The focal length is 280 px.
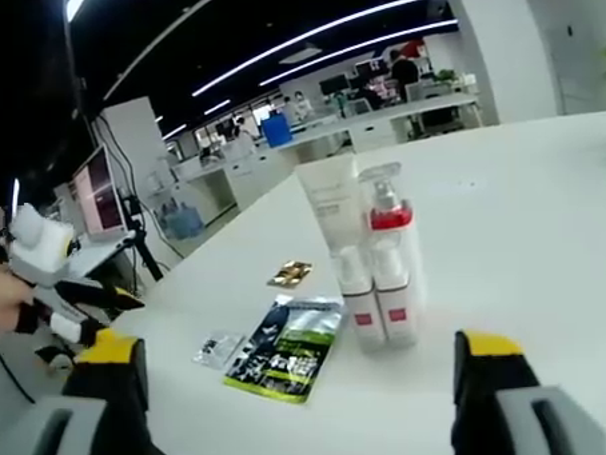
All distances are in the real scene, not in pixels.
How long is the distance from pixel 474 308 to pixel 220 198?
13.205 feet

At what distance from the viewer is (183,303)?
19.22 inches

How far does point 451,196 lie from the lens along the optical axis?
494 mm

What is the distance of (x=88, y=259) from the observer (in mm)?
573

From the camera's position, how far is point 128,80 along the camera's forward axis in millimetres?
3336

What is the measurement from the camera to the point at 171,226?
349.9 centimetres

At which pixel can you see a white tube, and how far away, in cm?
[333,214], 26.0 cm

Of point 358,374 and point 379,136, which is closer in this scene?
point 358,374

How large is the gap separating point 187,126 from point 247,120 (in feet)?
4.24

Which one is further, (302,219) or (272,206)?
(272,206)

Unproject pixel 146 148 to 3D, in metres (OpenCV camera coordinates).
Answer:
(-2.556, -1.261, 3.928)

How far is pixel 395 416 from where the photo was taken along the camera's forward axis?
18.2 cm

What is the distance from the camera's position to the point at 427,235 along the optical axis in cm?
41.3

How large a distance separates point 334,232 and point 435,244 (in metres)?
0.20

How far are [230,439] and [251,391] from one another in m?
0.06

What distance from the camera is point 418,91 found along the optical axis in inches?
123.00

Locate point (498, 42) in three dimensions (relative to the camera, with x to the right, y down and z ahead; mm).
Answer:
(1711, -1576, 1571)

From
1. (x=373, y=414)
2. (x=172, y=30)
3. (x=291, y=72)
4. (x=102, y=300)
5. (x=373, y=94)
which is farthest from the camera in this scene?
(x=291, y=72)

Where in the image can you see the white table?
[569,256]
